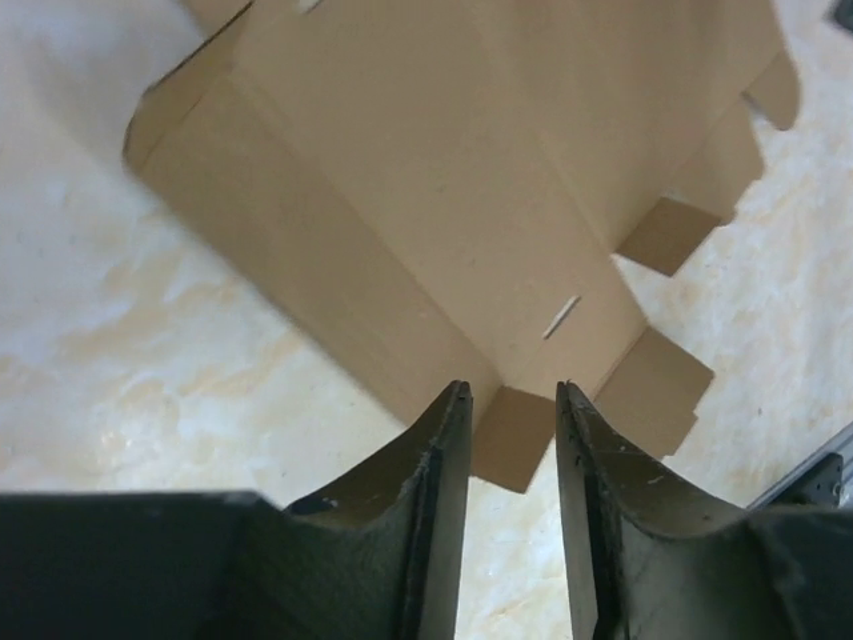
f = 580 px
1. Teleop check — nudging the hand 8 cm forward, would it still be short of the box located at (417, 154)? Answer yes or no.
Yes.
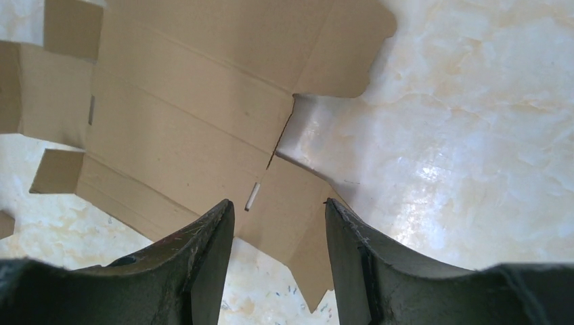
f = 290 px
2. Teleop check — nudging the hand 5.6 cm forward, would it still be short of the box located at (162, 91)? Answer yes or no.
Yes.
